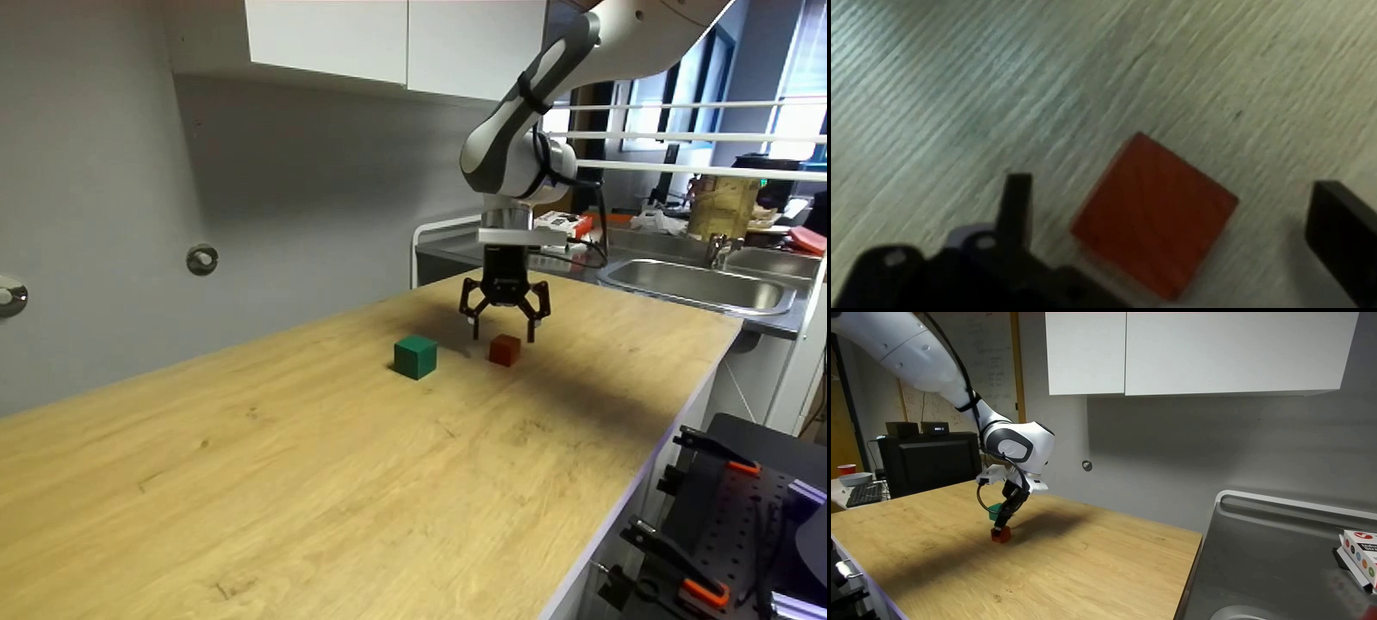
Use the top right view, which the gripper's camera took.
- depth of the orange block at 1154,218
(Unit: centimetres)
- It's about 17.7 cm away.
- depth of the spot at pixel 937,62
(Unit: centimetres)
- It's about 19.9 cm away.
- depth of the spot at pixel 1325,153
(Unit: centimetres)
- It's about 20.9 cm away.
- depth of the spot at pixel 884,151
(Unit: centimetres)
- It's about 19.3 cm away.
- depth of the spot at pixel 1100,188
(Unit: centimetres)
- It's about 17.7 cm away.
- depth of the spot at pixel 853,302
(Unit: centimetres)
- It's about 9.1 cm away.
